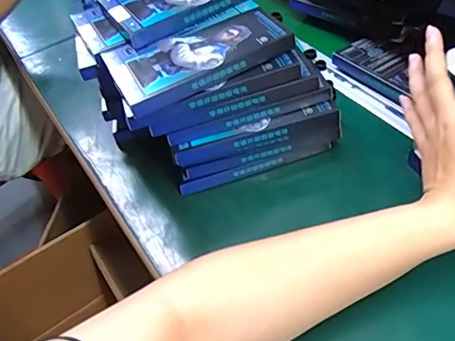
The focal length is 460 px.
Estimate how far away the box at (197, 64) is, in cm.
43.9
